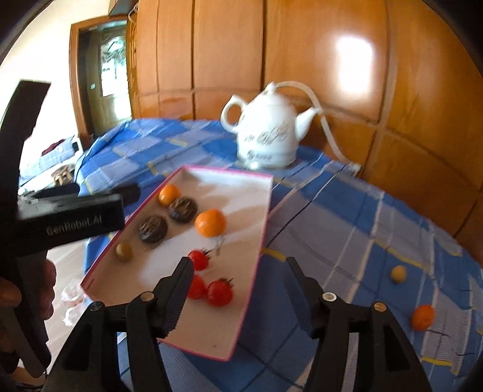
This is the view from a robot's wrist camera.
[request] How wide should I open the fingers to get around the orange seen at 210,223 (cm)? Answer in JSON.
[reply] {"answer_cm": 4.0}
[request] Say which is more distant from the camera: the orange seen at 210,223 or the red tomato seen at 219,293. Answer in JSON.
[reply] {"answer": "orange"}
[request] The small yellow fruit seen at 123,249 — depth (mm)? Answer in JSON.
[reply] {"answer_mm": 202}
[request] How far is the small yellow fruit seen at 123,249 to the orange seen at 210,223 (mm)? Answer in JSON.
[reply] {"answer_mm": 121}
